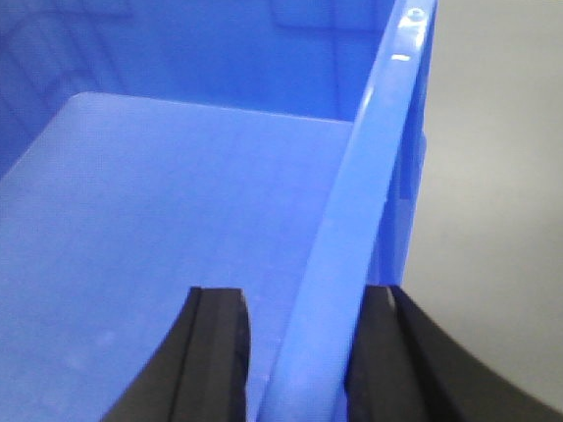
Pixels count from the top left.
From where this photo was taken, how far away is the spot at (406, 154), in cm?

Maybe 19.4 centimetres.

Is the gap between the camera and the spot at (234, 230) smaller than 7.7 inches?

no

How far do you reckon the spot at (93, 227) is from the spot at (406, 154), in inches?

9.2 inches

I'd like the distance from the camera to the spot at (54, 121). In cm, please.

Depth: 40.5 centimetres.

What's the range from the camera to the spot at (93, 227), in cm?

I'd say 34.0 centimetres.

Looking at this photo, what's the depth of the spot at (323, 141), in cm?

About 34.9 centimetres from the camera.

